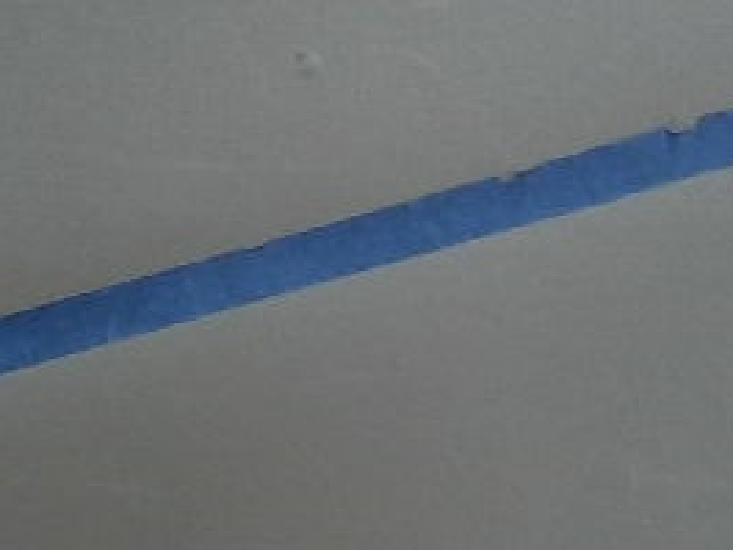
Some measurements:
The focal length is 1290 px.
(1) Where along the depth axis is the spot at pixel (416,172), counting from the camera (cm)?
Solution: 23.0 cm.
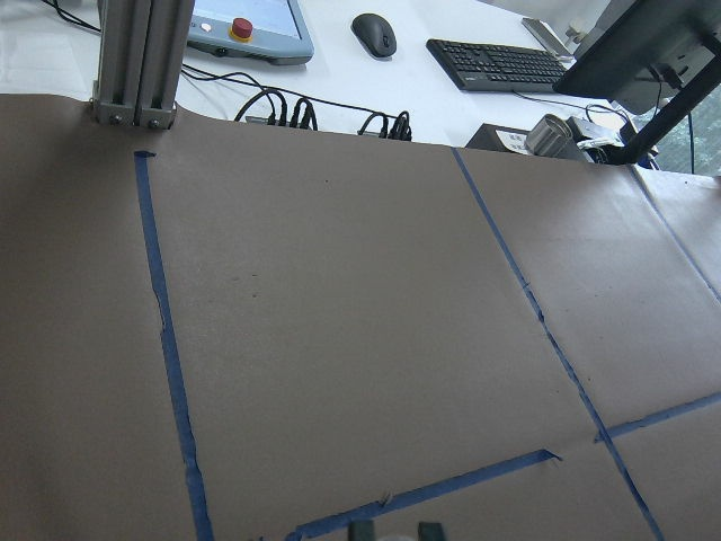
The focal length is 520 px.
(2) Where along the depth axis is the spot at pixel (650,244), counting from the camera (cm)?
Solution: 79.6 cm.
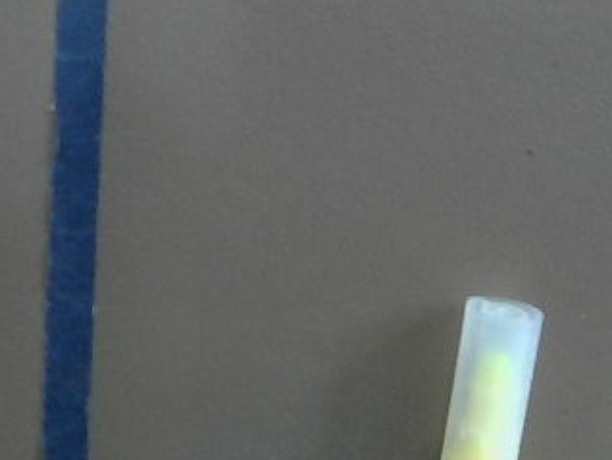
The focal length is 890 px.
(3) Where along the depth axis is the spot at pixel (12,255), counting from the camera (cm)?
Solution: 19.0 cm.
